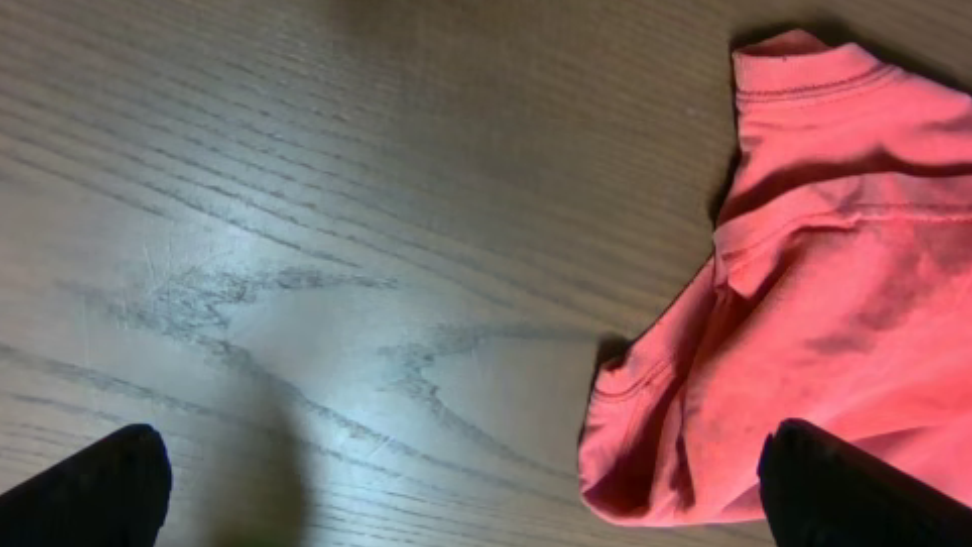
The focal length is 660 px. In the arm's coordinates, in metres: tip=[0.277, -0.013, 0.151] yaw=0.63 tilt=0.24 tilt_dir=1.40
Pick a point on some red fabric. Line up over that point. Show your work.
Red fabric: pixel (890, 311)
Where the gripper would land: (391, 190)
Gap right in the picture ~ 0.183 m
Gap up in the picture ~ -0.041 m
Picture right, in the arm's axes = (cos(yaw), sin(yaw)) = (cos(0.63), sin(0.63)) = (0.808, 0.589)
Picture up, in the arm's axes = (-sin(yaw), cos(yaw)) = (-0.589, 0.808)
Move = gap right * picture right + gap up * picture up = 0.183 * (0.808, 0.589) + (-0.041) * (-0.589, 0.808) = (0.172, 0.075) m
Goal = tip + move = (0.277, -0.013) + (0.172, 0.075) = (0.449, 0.062) m
Length of the move = sqrt(0.172**2 + 0.075**2) = 0.188 m
Lined up to begin with (within 0.02 m)? 0.188 >= 0.02, so no
